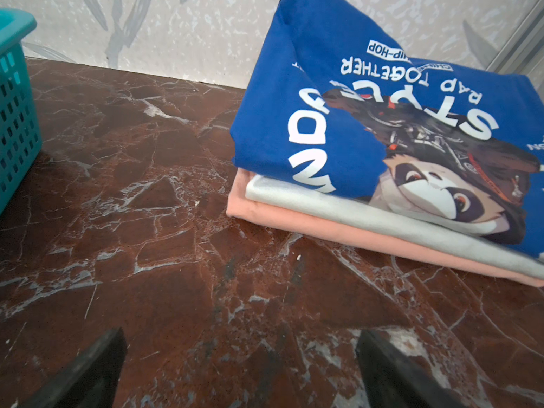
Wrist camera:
<question>Which of the point at (421, 11) and the point at (324, 105) is at the front, depth-wise?</question>
<answer>The point at (324, 105)</answer>
<question>Based on this photo, what's the distance between the point at (166, 375) and the point at (421, 11) (meters)?</question>
<answer>0.487 meters</answer>
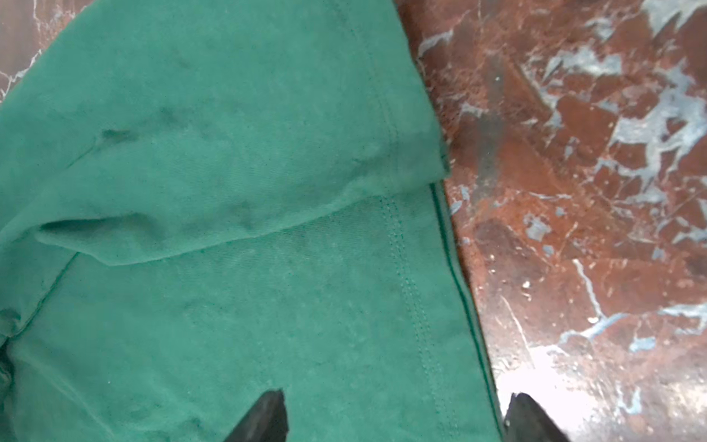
<question>Which of the point at (123, 117) and the point at (562, 305) is at the front, depth-wise?</question>
<answer>The point at (562, 305)</answer>
<question>Based on this photo, what's the distance between the point at (183, 186) and the point at (562, 305) (meters)?</question>
<answer>0.182 meters</answer>
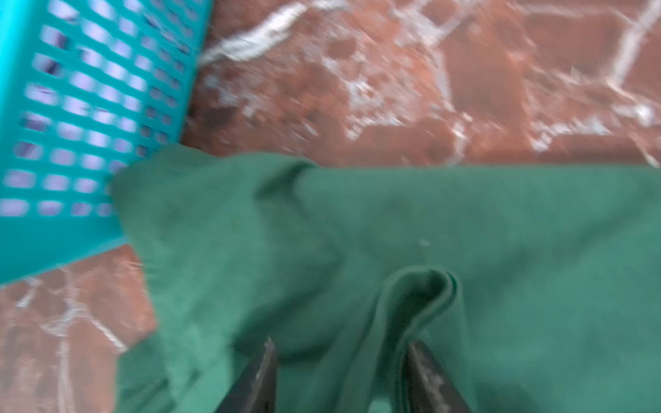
<question>Which of the point at (272, 150) and the point at (442, 41) is at the front, depth-wise?</question>
<answer>The point at (442, 41)</answer>
<question>Based on this photo, what's the distance between the point at (167, 174) and the point at (442, 41) (meters)?</question>
<answer>0.154 meters</answer>
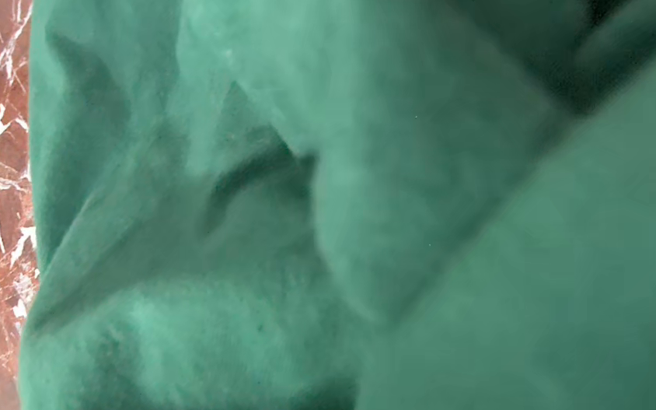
<question>Which of the point at (144, 57) and the point at (19, 93) is at the front, depth-wise?</question>
<answer>The point at (144, 57)</answer>
<question>Based on this photo, what's the distance between the point at (19, 93) and the point at (144, 57) (meters)?</question>
<answer>0.125 meters</answer>
